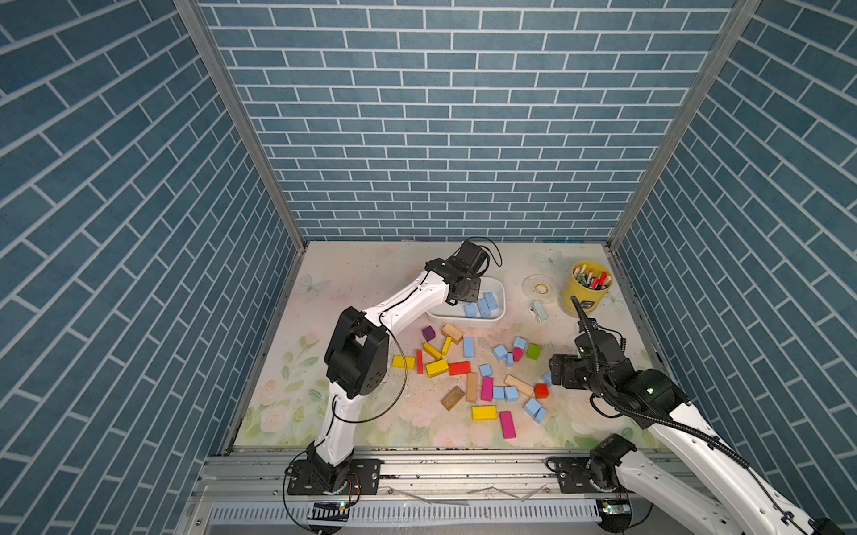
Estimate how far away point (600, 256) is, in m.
1.226
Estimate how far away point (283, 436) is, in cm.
81.6
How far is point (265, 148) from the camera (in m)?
0.975
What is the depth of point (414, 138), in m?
0.951
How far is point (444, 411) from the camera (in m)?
0.850
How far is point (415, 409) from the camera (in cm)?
85.2
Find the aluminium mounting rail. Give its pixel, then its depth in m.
(223, 476), 0.767 m
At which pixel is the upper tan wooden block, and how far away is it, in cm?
(449, 331), 97.7 cm
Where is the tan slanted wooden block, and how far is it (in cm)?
(523, 387), 87.9 cm
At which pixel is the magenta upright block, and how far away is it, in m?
(487, 384), 0.892 m
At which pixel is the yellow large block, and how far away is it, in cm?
(434, 368), 89.8 cm
